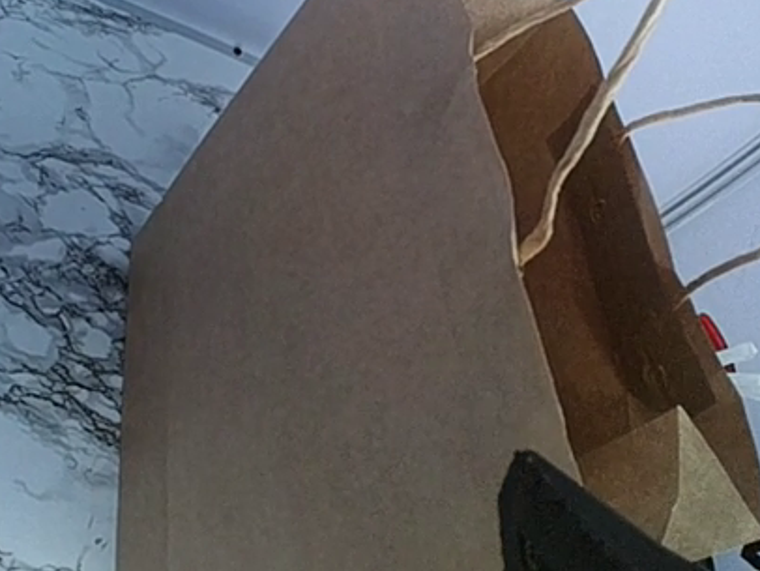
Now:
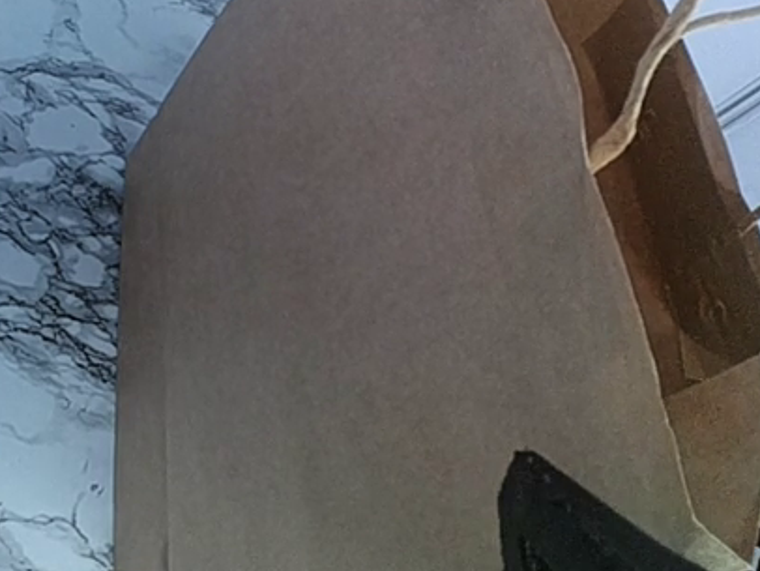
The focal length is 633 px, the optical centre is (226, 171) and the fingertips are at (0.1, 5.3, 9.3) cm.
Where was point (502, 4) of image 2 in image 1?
[458, 121]
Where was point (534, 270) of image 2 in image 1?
[480, 342]
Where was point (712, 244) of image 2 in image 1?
[652, 315]
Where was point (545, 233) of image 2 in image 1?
[489, 312]
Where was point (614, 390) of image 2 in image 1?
[541, 437]
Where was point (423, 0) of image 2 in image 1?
[396, 115]
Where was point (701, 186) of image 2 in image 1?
[642, 264]
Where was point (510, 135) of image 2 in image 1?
[462, 232]
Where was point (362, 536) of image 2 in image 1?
[341, 569]
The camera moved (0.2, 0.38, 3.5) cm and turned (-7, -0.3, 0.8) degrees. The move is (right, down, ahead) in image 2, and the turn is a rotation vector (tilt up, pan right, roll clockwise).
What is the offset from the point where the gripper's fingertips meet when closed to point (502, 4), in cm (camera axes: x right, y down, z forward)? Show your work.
Match in image 1: (458, 121)
Lens distortion: too large to triangulate
Estimated depth ~ 14.0 cm
Right of the camera ~ 6.7 cm
Down from the camera ~ -4.0 cm
Offset = (right, down, depth) - fingertips = (6.7, -4.0, 14.0) - (0.1, 5.3, 9.3) = (6.6, -9.3, 4.7) cm
Between the fingers? no
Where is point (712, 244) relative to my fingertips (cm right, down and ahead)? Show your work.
Match in image 1: (652, 315)
Lens distortion: too large to triangulate
Estimated depth ~ 16.2 cm
Right of the camera ~ 15.7 cm
Down from the camera ~ 2.4 cm
Offset = (right, down, depth) - fingertips = (15.7, 2.4, 16.2) - (0.1, 5.3, 9.3) = (15.6, -2.9, 6.9) cm
Between the fingers? no
